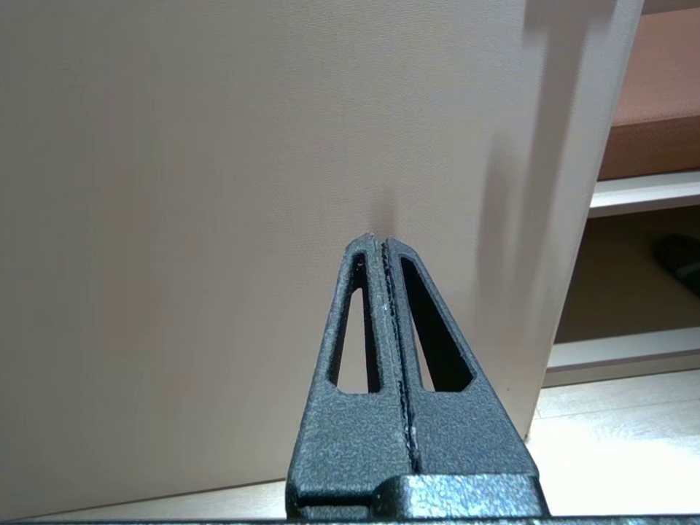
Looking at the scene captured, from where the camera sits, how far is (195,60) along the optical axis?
0.384 m

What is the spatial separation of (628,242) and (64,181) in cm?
109.7

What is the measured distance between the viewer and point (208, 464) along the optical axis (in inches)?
29.26

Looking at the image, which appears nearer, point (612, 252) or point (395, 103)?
point (395, 103)

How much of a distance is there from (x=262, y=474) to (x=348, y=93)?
630mm

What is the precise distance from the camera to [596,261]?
1.048 metres

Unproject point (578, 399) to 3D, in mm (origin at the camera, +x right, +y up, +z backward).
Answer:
(411, -247, -867)

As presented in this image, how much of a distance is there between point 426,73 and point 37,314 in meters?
0.484

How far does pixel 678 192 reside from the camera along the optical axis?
0.646 m

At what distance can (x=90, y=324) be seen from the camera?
54.0 centimetres

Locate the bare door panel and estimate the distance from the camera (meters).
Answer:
(162,219), 0.468 meters

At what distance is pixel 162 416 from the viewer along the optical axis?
2.153 feet

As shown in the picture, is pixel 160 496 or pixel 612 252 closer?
pixel 160 496

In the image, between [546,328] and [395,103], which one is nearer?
[395,103]

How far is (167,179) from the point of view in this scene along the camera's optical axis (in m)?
0.444

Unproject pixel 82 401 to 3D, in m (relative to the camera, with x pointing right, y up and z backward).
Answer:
(-0.359, -0.186, -0.621)

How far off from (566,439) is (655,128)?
20.07 inches

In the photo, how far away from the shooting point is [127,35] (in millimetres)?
367
